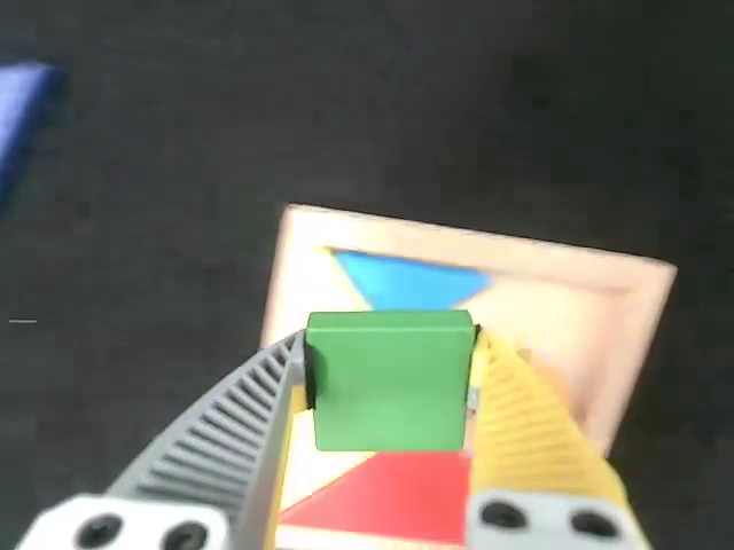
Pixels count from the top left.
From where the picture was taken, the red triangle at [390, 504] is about 7.1 in away.
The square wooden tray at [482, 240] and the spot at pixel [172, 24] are 4.2 in apart.
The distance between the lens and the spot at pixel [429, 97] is 5.8 in.
